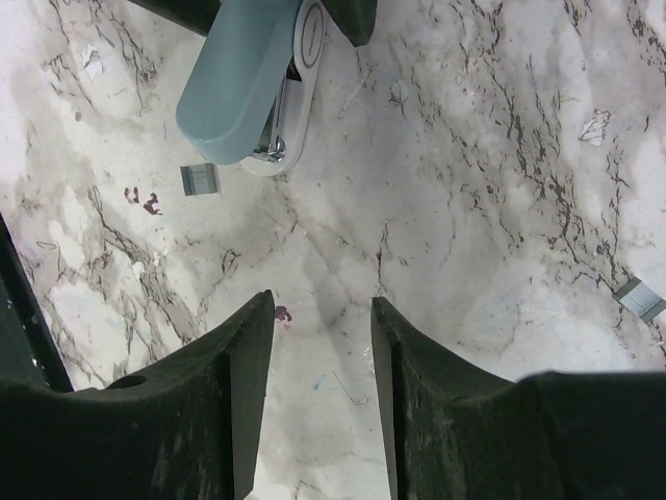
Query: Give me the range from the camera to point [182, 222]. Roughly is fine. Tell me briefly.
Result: Approximately 19 centimetres.
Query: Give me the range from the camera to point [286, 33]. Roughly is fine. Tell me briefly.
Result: Approximately 13 centimetres.
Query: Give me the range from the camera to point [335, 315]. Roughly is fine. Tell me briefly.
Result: Approximately 18 centimetres.
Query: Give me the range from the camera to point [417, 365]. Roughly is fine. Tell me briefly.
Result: Approximately 8 centimetres.
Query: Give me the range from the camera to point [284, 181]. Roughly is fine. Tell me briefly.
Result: Approximately 17 centimetres.
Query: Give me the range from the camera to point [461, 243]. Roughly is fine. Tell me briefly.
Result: Approximately 16 centimetres.
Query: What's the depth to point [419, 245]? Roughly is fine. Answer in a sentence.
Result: That's 16 centimetres.
